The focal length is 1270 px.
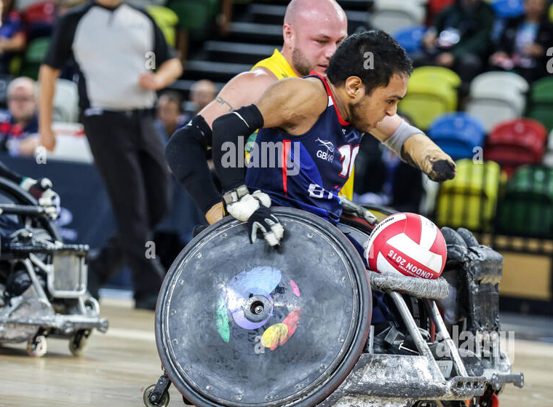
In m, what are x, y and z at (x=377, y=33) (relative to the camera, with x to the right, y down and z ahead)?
(0.34, -0.58, 4.31)

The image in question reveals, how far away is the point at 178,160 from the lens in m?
4.38

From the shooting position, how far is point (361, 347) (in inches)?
154

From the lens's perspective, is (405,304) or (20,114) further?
(20,114)

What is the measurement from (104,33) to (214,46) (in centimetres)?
638

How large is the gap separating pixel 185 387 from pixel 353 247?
0.70 meters

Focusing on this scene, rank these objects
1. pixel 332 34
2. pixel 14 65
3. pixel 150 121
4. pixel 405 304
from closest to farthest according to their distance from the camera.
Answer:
pixel 405 304, pixel 332 34, pixel 150 121, pixel 14 65

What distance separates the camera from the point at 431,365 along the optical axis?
4.10 m

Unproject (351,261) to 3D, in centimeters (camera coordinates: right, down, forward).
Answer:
(24, 18, 396)

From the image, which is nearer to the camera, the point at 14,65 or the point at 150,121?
the point at 150,121

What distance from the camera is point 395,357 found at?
4.07 meters

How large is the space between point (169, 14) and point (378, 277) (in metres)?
10.0

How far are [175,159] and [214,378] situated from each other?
2.66ft

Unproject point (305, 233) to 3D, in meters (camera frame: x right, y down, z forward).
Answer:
(0.09, 0.10, 4.05)

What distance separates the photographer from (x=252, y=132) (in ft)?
13.9

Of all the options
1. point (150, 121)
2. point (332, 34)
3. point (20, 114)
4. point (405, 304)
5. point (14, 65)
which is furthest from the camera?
point (14, 65)

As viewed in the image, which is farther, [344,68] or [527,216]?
[527,216]

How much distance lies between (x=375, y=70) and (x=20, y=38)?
987cm

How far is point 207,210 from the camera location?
4.37m

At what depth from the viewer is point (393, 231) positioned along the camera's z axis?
4264mm

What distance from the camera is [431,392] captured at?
4.07m

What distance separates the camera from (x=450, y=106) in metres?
12.1

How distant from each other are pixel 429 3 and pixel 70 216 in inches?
204
